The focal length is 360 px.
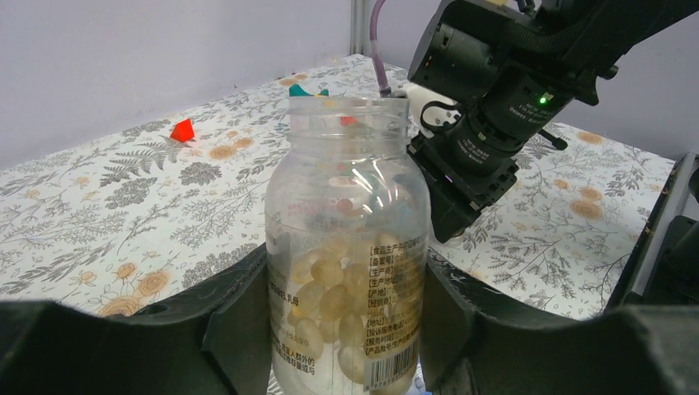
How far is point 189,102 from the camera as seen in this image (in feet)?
2.263

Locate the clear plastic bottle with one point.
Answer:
(346, 189)

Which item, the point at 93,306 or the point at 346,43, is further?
the point at 346,43

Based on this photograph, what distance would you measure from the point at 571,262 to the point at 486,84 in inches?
10.15

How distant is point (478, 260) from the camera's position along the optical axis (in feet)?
1.310

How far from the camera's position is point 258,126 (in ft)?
2.050

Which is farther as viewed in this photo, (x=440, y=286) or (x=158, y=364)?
(x=440, y=286)

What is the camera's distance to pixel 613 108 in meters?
0.626

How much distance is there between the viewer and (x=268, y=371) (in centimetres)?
11.9

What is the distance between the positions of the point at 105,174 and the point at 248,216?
0.241 meters

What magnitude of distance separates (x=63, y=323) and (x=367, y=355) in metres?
0.074

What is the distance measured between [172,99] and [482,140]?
59.4 cm

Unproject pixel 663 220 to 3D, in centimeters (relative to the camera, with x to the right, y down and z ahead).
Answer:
(40.4, 2.4, 45.3)

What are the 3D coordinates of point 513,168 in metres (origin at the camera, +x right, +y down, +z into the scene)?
(0.163, -0.033, 0.356)

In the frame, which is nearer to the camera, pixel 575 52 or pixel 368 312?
pixel 368 312

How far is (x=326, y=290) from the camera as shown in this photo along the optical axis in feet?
0.308

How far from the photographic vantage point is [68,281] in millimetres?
365

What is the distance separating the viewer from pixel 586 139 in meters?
0.613
